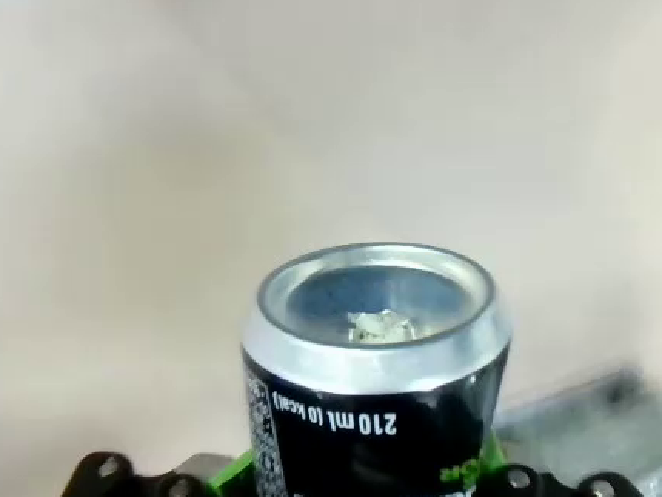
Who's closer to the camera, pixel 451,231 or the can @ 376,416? the can @ 376,416
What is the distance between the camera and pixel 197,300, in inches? 11 in
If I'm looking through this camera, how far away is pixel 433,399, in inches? 4 in
